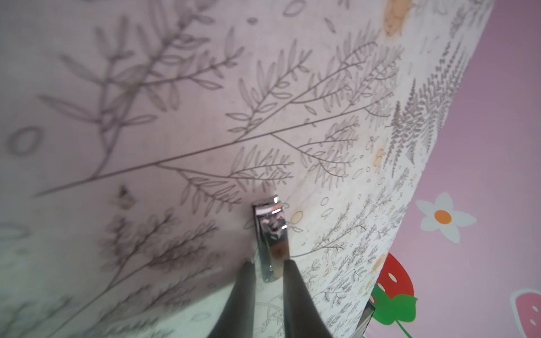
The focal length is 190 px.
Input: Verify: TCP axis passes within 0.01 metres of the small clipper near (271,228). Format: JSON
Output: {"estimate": false}
